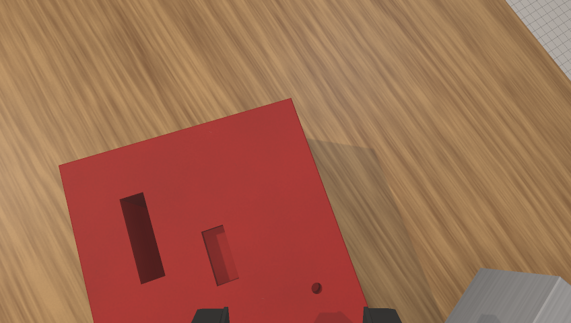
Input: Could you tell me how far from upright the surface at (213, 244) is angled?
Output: Around 90°.
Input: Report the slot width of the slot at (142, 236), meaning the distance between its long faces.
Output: Around 0.4 inches.
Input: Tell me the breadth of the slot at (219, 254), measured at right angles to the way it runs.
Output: Around 0.3 inches.
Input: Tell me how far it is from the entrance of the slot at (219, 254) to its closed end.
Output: Around 0.2 inches.
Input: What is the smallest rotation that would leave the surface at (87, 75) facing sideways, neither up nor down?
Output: Around 90°.
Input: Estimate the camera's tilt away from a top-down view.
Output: Around 14°.
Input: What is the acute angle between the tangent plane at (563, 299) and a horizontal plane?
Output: Around 0°.
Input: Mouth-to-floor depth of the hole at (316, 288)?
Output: Around 0.3 inches.
